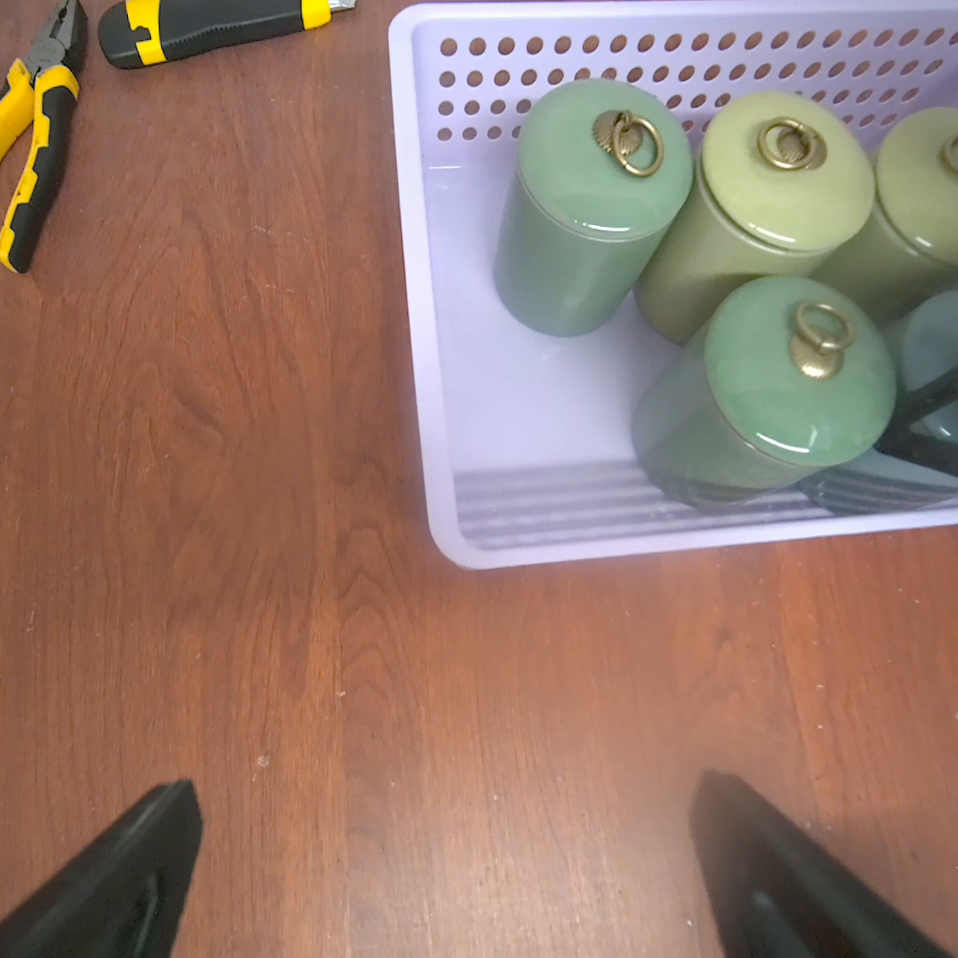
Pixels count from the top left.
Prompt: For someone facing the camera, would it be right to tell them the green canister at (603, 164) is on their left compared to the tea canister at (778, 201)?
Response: No.

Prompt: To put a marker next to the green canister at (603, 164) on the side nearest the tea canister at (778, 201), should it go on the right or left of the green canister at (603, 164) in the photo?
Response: Right.

